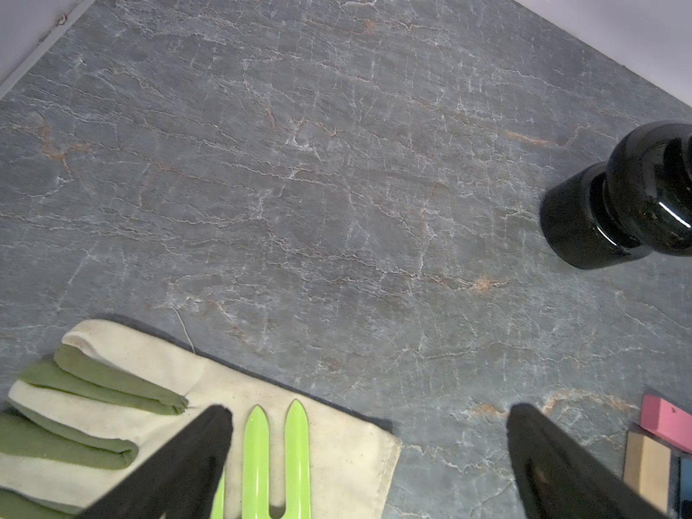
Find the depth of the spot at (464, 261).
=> About 0.265 m.
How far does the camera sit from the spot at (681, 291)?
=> About 0.295 m.
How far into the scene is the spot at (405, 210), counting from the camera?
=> About 0.267 m.
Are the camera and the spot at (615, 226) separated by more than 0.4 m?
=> No.
